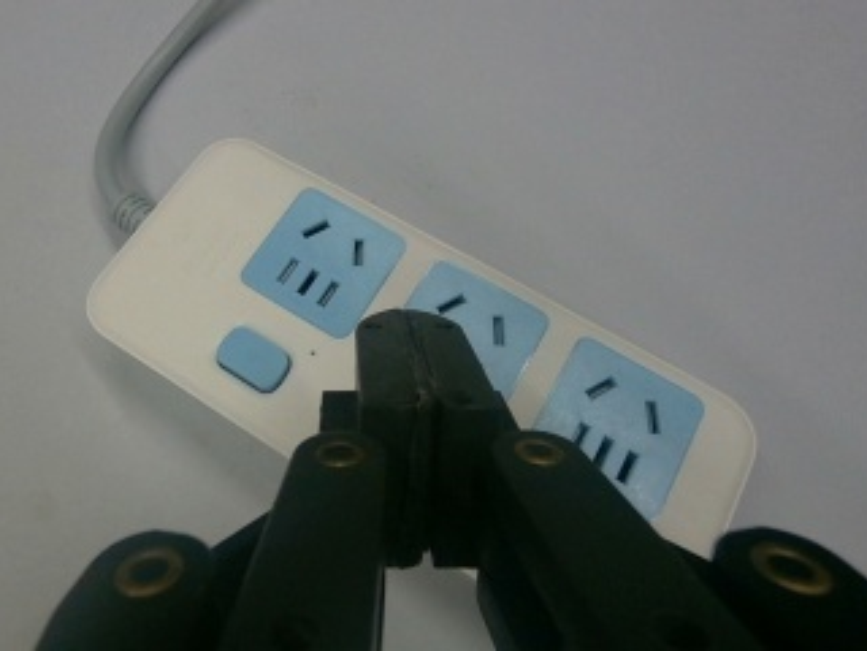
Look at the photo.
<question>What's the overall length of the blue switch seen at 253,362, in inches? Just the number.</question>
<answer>0.7</answer>
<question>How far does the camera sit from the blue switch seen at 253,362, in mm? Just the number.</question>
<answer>148</answer>
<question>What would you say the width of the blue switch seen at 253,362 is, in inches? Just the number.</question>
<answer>0.5</answer>
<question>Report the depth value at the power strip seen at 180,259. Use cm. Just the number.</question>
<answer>16.0</answer>
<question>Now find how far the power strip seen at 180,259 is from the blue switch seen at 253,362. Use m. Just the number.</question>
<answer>0.037</answer>
